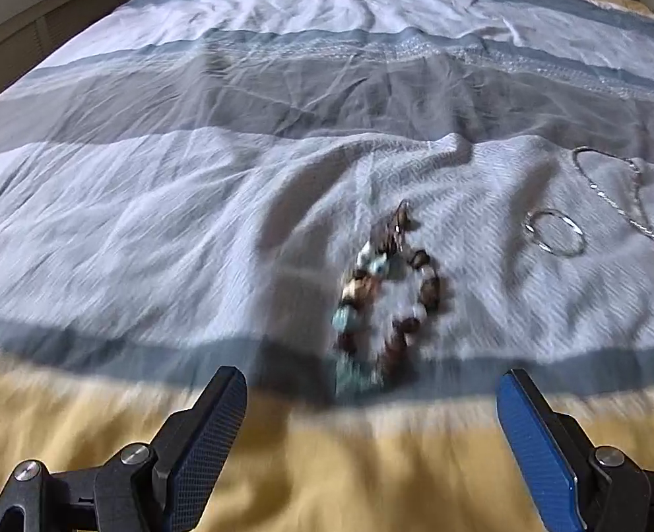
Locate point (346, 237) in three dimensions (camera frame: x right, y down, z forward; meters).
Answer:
(0.010, -0.015, 0.213)

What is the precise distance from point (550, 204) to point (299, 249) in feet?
0.522

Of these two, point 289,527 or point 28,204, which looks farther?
point 28,204

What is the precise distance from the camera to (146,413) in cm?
15.5

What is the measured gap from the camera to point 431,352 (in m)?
0.170

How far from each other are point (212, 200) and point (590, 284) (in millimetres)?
220

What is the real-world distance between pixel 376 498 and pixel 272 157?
0.699 ft

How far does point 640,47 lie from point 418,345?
793 millimetres

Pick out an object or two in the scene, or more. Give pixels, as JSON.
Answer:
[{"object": "long silver chain", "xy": [647, 226]}, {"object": "silver hoop bracelet", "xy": [554, 232]}]

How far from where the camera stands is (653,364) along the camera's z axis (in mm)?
151

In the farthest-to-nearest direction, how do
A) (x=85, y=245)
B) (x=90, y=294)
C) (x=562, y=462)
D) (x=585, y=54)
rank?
(x=585, y=54) → (x=85, y=245) → (x=90, y=294) → (x=562, y=462)

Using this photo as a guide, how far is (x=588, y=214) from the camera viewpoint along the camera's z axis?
222mm

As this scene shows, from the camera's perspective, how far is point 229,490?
0.134 metres

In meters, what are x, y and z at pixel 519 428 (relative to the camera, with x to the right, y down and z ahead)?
(0.049, 0.042, 0.091)

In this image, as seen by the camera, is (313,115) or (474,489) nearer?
(474,489)

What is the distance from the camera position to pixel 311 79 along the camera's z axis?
0.354 meters

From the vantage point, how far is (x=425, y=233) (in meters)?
0.213

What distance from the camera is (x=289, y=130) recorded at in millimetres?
295
